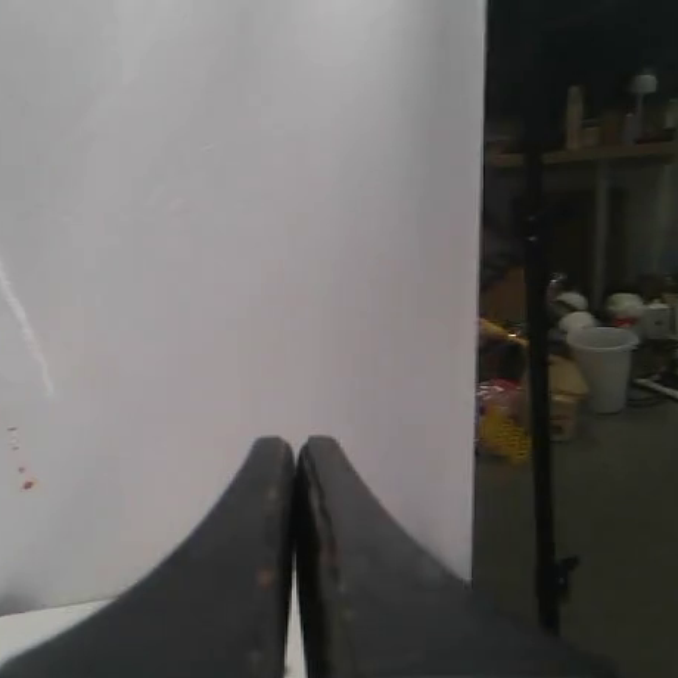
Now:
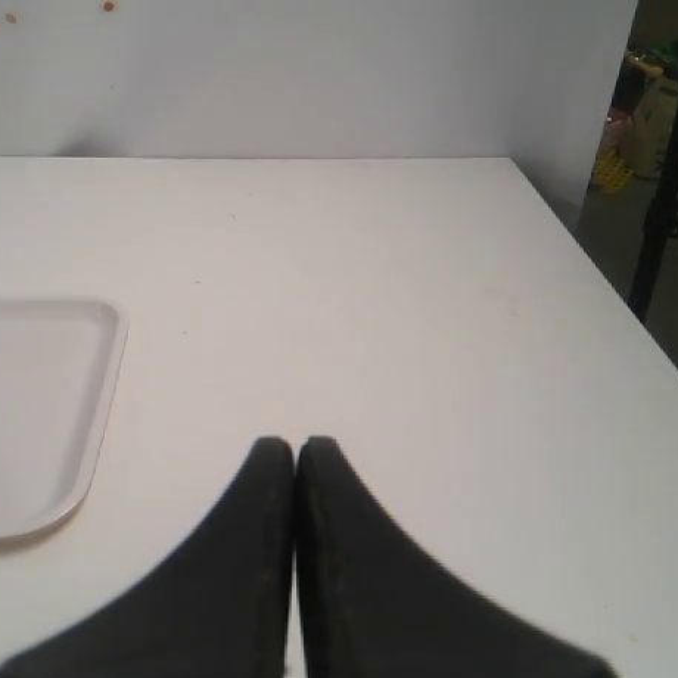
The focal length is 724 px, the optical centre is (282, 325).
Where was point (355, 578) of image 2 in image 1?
on the gripper
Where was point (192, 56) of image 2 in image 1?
[104, 516]
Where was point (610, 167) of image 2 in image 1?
[512, 437]
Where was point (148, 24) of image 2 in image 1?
[63, 497]
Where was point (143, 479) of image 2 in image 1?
out of view
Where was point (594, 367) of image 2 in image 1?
out of view
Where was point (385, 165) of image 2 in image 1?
hidden
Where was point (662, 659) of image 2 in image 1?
out of view
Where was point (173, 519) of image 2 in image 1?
out of view
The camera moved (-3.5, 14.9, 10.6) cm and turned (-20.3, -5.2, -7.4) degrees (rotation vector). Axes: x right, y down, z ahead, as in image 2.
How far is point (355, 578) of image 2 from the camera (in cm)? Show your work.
Match in image 1: it moves with the camera, so can't triangulate
Depth by eye ≈ 7.4 cm
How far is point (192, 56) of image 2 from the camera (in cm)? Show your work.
Match in image 1: (104, 516)
Lens distortion: small
Corrected for the turn = (104, 516) rotated by (20.3, 5.2, 7.4) degrees = (170, 235)
Shift in y = 235 − 56 = 179 px
Pixels from centre = 235 − 325 = -90 px
Depth = (focal length × move down − pixels from centre × move ahead) / shift = (724 × 14.9 − (-90) × 10.6) / 179 = (10787.6 − (-954)) / 179 = 11741.6 / 179 = 65.6 cm
